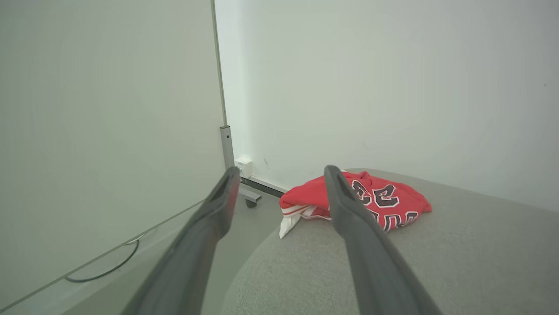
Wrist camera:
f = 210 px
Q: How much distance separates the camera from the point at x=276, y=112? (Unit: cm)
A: ~89.2 cm
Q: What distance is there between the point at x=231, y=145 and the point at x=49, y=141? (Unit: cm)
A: ~57.4 cm
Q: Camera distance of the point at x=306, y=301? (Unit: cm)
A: ~26.0 cm
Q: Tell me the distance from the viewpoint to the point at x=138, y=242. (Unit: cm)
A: ~72.2 cm
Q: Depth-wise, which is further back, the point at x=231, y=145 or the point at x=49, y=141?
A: the point at x=231, y=145
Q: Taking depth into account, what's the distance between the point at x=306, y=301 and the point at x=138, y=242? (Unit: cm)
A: ~70.9 cm
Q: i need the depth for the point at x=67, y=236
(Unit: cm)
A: ~54.3 cm
